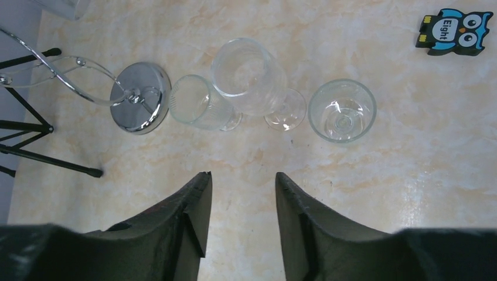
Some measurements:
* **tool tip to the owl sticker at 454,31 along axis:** 22.5 cm
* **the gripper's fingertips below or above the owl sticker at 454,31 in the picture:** below
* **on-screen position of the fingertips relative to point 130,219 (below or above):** above
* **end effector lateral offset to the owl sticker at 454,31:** right by 26.0 cm
